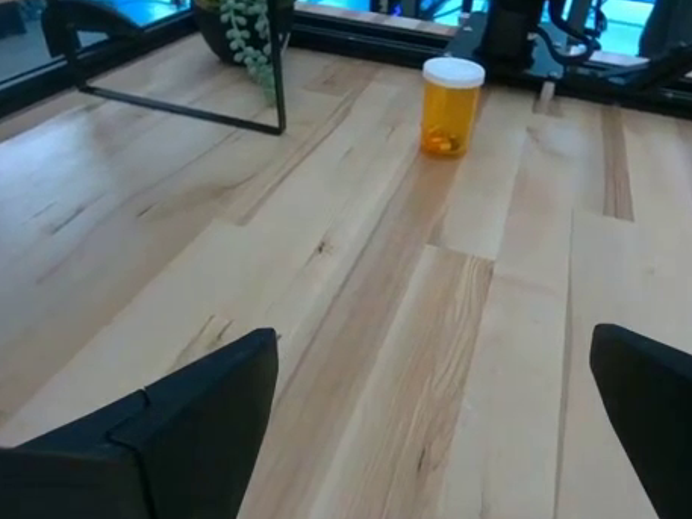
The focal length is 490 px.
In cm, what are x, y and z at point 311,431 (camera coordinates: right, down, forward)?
(-1.4, 7.3, 20.7)

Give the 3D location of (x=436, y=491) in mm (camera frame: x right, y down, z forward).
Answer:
(36, 91, 188)

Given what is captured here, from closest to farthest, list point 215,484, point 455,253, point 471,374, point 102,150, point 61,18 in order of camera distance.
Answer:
point 215,484
point 471,374
point 455,253
point 102,150
point 61,18

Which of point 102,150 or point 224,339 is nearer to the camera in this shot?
point 224,339

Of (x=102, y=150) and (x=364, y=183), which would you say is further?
(x=102, y=150)

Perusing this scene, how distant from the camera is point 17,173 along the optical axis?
35.4 cm

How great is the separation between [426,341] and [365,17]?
50.5 cm

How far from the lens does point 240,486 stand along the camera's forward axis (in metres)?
0.089

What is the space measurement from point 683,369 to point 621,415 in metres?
0.020

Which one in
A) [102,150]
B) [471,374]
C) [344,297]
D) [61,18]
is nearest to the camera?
[471,374]

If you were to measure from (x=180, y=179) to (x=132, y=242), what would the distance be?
2.81 inches

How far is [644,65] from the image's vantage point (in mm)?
469

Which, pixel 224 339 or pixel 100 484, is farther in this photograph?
pixel 224 339

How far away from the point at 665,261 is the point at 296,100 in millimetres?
335

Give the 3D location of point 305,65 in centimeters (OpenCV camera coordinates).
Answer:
(-4.2, -20.7, 52.9)

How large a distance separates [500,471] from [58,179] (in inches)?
13.13

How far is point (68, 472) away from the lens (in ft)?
0.165

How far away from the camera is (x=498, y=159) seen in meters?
0.387

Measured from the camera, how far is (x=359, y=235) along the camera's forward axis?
31.0 cm

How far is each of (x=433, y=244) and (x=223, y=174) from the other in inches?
6.36

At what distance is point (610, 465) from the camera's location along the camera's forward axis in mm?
195

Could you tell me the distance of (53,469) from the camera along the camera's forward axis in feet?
0.159

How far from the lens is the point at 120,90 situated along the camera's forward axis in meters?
0.465
